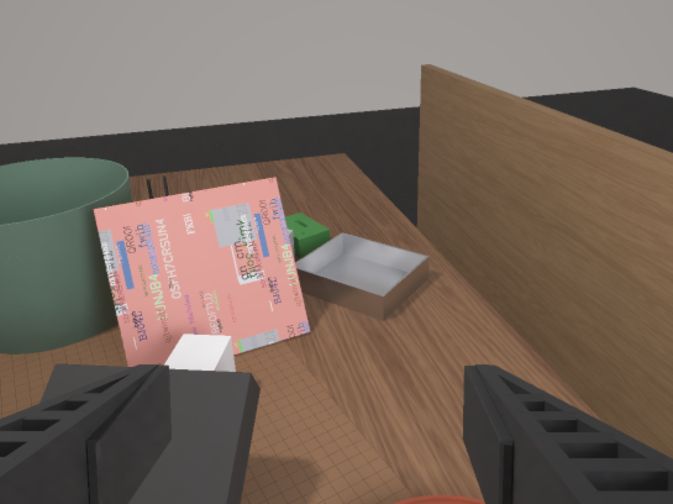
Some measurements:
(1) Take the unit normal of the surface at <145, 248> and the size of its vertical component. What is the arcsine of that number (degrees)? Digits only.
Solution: 27
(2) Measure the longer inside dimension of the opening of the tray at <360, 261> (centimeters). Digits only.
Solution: 12
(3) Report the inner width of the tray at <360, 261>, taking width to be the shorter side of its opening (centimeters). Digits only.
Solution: 10
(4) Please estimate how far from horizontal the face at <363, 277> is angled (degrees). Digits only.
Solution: 0
